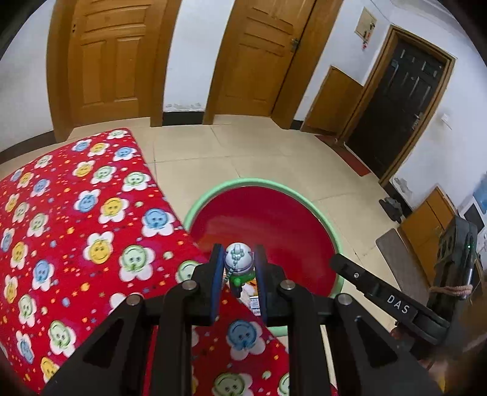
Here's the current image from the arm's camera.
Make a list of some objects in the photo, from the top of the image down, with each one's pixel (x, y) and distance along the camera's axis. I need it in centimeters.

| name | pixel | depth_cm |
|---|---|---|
| wooden cabinet | [339, 94] | 171.9 |
| red doormat | [350, 159] | 198.5 |
| red basin | [295, 237] | 35.3 |

